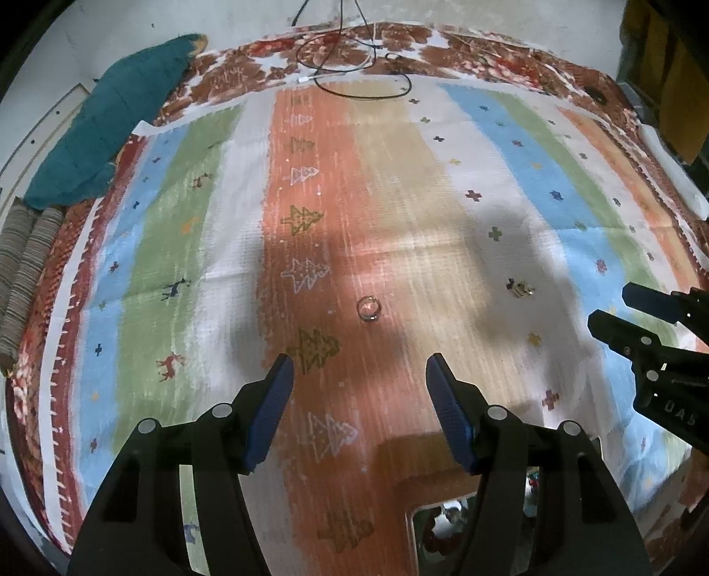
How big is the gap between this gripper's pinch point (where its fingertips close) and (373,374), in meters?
0.072

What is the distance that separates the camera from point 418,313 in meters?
0.219

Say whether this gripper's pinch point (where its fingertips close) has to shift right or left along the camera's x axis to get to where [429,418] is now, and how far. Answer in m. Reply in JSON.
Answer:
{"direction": "right", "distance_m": 0.052}

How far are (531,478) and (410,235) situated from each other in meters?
0.245

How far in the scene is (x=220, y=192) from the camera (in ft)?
0.934

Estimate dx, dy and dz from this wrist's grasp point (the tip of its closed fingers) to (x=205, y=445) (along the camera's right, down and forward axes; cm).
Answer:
(-4.2, 0.7, -7.4)

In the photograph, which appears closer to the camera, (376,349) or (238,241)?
(376,349)

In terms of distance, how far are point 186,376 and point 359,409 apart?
15.1 cm

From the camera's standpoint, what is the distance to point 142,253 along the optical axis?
253 millimetres

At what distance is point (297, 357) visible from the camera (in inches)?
7.96

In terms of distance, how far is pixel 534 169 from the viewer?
0.989 ft

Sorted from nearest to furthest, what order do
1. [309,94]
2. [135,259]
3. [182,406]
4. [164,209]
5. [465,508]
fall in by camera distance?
[465,508], [182,406], [135,259], [164,209], [309,94]

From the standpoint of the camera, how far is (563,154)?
0.332 metres

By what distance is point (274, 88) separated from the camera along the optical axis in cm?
40.6

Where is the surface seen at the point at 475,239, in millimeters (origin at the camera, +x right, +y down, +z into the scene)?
(115, -52, 249)

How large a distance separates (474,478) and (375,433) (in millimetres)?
88

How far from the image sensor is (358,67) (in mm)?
443

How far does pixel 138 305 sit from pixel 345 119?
14.32 inches

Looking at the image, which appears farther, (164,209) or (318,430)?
(164,209)

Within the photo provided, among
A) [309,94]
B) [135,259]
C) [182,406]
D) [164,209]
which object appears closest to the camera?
[182,406]

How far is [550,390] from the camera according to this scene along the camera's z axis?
18.4cm

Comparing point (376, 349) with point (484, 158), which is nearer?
point (376, 349)

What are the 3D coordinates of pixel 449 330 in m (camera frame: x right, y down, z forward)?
(0.073, 0.031, 0.212)

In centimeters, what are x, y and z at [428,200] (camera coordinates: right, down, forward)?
(7.3, -9.8, 27.1)

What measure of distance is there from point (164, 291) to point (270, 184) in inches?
6.57

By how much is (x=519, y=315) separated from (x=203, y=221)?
0.341m

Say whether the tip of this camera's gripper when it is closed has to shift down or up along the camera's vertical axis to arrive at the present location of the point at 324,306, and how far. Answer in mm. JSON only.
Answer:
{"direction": "up", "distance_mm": 23}
